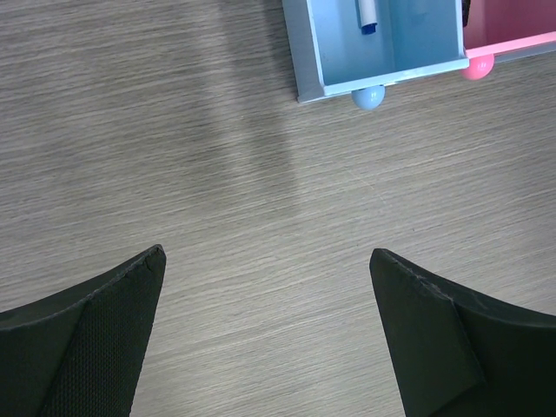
camera distance pixel (367, 198) minus pixel (62, 400)	0.182 metres
depth reading for the blue-capped pen @ (368, 14)	0.213 metres
pixel (506, 105) depth estimate	0.260 metres
